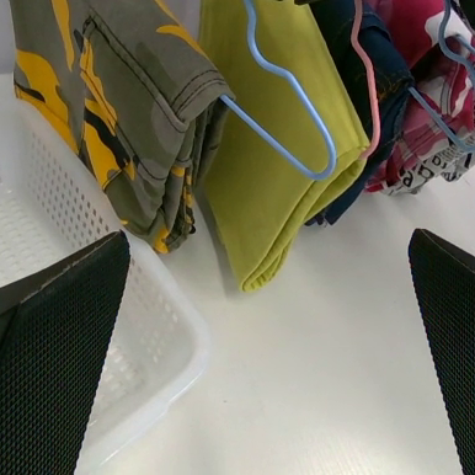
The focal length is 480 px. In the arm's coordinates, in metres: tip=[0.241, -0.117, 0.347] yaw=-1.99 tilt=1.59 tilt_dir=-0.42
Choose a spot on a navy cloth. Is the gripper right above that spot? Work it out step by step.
Navy cloth: pixel (335, 12)
Going straight down, the gripper lands at: (194, 461)
Gap right in the picture ≈ 0.066 m
Gap up in the picture ≈ 0.266 m
Picture right, in the arm's axes = (cos(yaw), sin(yaw)) = (cos(-1.99), sin(-1.99)) = (-0.407, -0.913)
Picture up, in the arm's axes = (-sin(yaw), cos(yaw)) = (0.913, -0.407)
Move = gap right × picture right + gap up × picture up = 0.066 × (-0.407, -0.913) + 0.266 × (0.913, -0.407) = (0.216, -0.169) m
New position = tip + move = (0.241, -0.117) + (0.216, -0.169) = (0.457, -0.286) m
Length of the move = √(0.216² + (-0.169)²) = 0.274 m
Lined up (within 0.02 m)? 0.274 ≥ 0.02, so no
